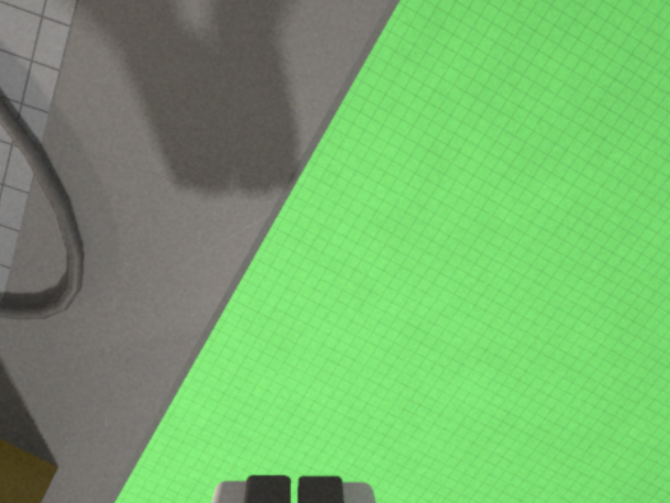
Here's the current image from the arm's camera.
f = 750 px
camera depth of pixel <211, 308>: 7 inches
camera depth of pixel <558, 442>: 43 inches
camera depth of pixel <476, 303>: 40 inches
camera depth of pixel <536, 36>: 35 inches
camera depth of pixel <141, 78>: 6 inches
